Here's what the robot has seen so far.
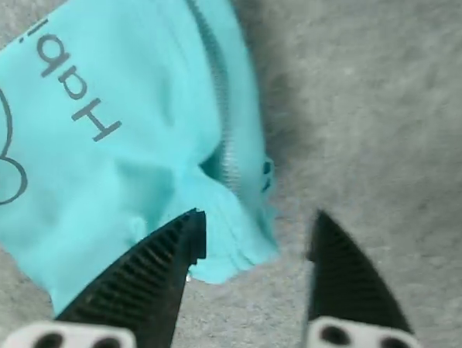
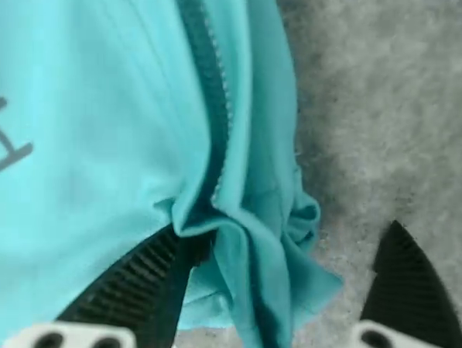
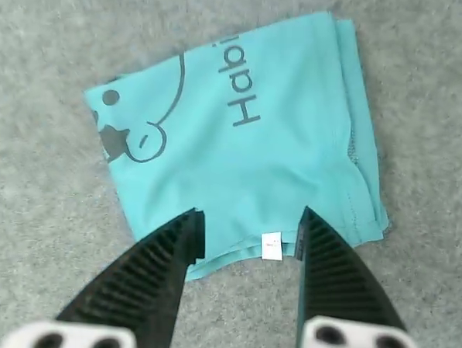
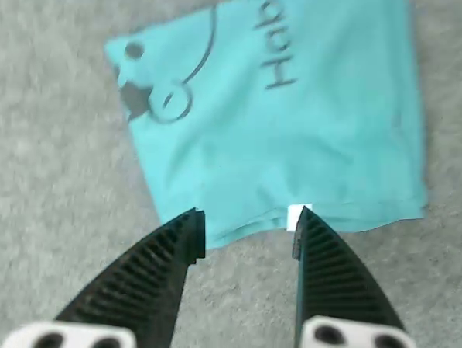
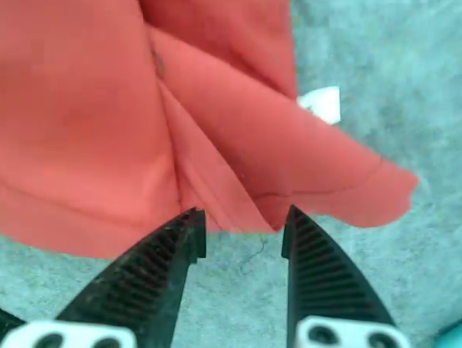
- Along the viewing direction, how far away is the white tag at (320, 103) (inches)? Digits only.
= 5.4
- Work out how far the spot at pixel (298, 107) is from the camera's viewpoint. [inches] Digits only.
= 5.3
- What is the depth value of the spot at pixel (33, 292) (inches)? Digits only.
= 8.7
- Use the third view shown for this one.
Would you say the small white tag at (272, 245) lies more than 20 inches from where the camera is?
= no
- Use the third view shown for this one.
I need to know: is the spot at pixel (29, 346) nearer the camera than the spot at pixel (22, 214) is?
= yes
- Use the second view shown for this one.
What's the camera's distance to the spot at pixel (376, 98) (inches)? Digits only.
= 3.8
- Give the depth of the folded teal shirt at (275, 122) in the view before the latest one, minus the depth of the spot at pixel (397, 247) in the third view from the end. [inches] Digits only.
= -1.8
